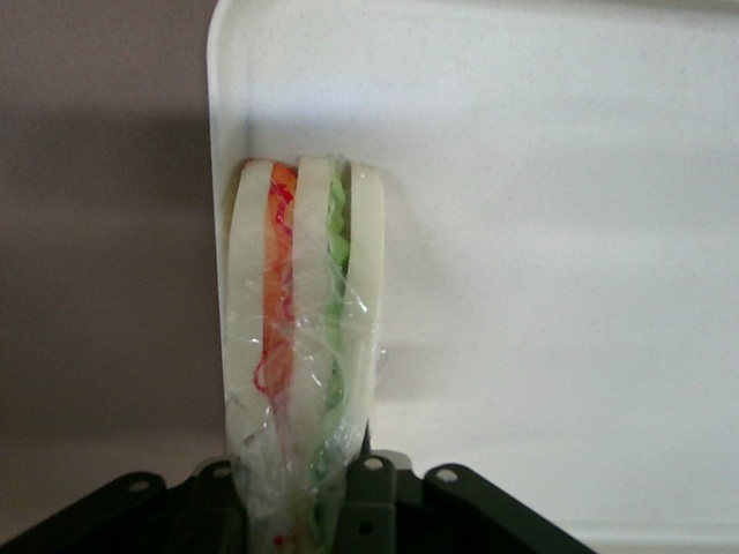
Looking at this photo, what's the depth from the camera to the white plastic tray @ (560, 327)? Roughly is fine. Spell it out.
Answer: eight inches
